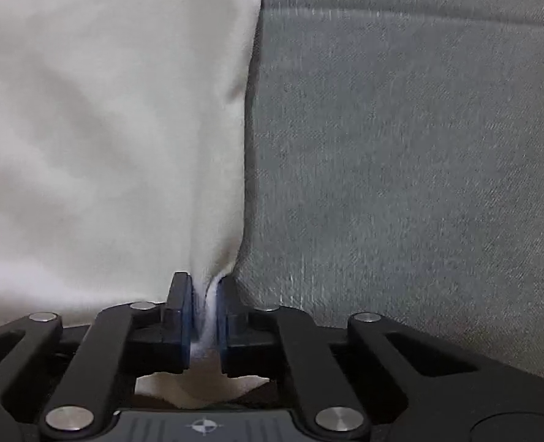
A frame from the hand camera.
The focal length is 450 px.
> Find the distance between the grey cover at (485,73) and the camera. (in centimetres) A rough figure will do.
19
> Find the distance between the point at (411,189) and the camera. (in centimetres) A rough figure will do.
18
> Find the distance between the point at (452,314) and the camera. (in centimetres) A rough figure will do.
17
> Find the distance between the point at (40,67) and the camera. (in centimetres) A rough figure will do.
19
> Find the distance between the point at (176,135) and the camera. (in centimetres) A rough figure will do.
18
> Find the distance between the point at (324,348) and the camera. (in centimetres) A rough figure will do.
8
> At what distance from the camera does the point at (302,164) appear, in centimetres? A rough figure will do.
18
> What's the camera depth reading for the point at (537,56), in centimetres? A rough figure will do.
19
